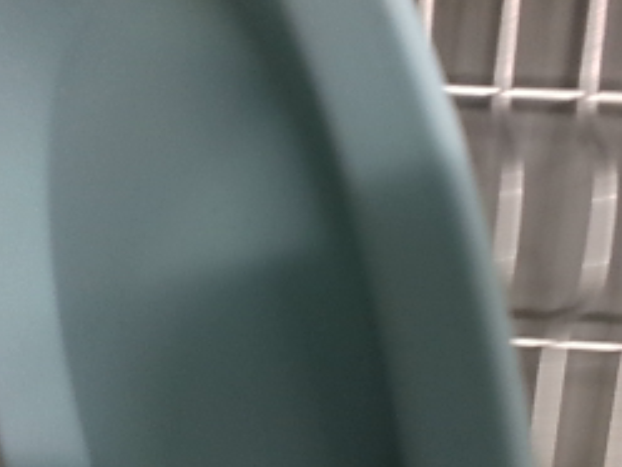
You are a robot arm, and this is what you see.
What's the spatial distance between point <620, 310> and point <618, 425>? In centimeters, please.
approx. 4.9 centimeters
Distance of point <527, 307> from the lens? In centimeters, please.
approx. 30.2 centimeters
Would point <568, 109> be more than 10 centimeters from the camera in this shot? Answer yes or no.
yes
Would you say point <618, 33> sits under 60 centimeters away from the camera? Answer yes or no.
yes
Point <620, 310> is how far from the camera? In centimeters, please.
approx. 30.1 centimeters
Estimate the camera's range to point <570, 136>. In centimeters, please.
approx. 29.1 centimeters
